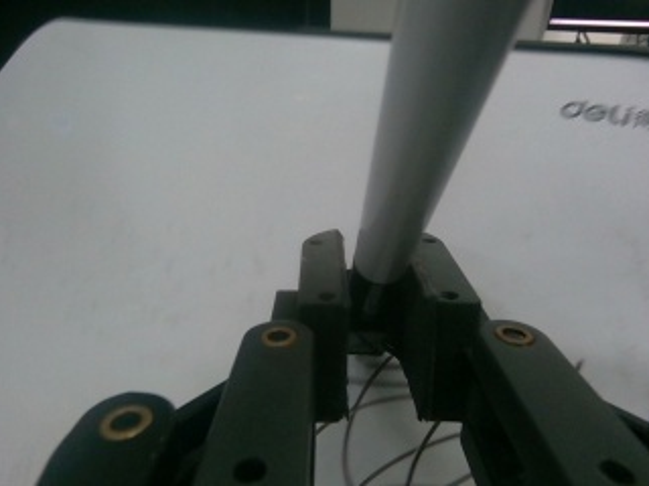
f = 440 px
Q1. Does this frame include the whiteboard?
A1. yes

Q2. closer one? the surface at (400, 237) / the surface at (136, 177)
Tell me briefly.
A2. The surface at (400, 237) is in front.

